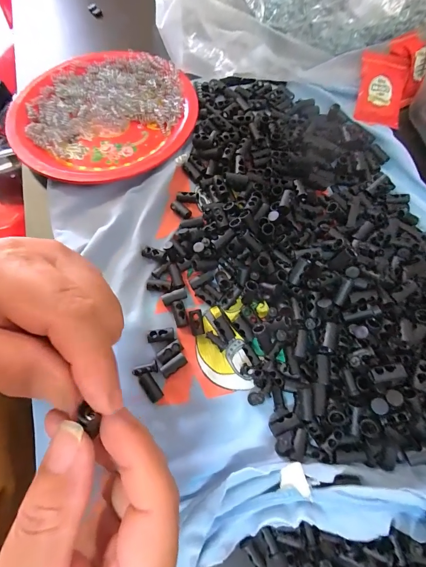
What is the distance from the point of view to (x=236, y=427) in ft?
0.621

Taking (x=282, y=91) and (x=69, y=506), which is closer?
(x=69, y=506)

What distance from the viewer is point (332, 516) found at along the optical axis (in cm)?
16.2

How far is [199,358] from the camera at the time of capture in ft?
0.672

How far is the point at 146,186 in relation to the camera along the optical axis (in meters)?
0.245

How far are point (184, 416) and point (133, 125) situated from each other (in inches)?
10.10

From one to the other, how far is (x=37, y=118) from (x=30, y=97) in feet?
0.090

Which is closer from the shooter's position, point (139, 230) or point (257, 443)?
point (257, 443)

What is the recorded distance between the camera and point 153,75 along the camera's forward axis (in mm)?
291

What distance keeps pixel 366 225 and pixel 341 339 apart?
95mm

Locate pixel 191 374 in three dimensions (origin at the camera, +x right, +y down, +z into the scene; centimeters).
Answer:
(-1.5, 6.1, 20.0)

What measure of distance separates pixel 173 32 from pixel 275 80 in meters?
0.105

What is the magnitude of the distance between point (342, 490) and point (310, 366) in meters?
0.068

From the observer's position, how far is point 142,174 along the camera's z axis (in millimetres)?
245

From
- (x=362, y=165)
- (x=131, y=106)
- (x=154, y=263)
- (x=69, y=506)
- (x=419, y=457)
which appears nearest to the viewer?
(x=69, y=506)

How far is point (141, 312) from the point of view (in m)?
0.216

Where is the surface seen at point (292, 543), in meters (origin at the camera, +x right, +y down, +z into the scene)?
(0.044, 0.144, 0.165)

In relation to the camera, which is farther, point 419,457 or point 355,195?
point 355,195

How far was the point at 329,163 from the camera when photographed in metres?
0.250

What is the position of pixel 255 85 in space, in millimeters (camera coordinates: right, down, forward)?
(41, -190, 286)

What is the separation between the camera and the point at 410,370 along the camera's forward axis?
0.589 feet

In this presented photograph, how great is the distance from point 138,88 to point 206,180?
0.130 metres

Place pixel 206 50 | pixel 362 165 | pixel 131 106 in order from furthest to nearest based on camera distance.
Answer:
1. pixel 206 50
2. pixel 131 106
3. pixel 362 165
